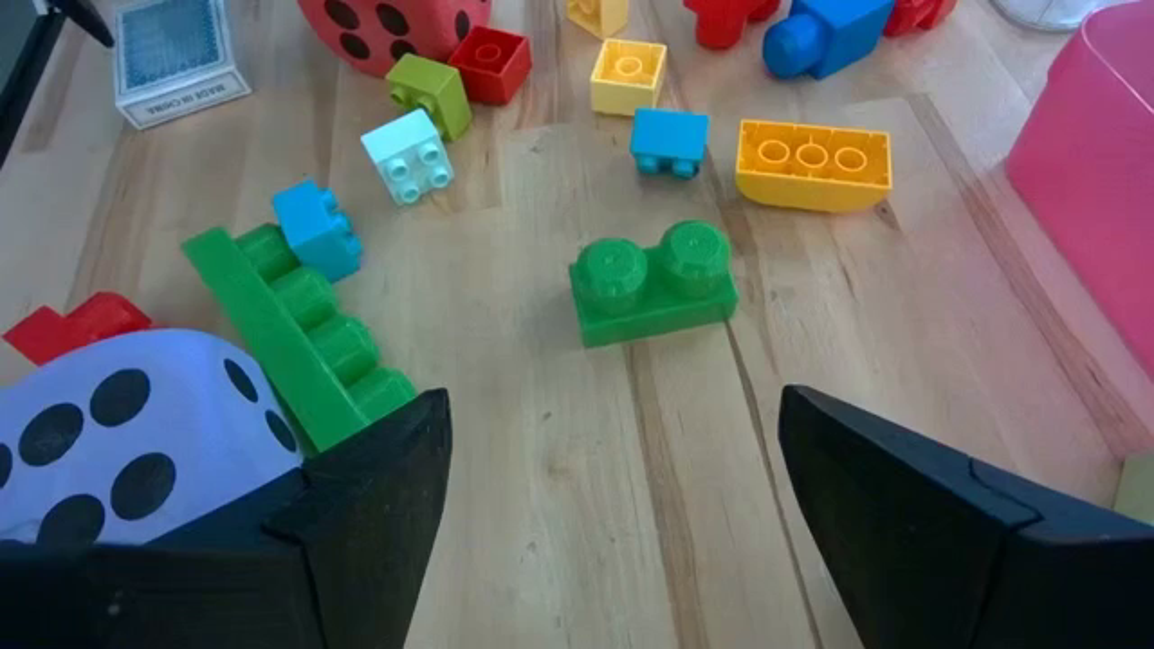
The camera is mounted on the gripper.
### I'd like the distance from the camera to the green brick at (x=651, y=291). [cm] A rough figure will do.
~23cm.

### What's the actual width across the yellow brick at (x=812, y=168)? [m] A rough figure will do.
~0.04m.

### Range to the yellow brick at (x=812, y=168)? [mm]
~250mm.

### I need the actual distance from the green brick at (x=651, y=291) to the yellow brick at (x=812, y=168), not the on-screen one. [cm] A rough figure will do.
~9cm.

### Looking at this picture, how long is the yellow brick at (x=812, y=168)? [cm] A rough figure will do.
~6cm.

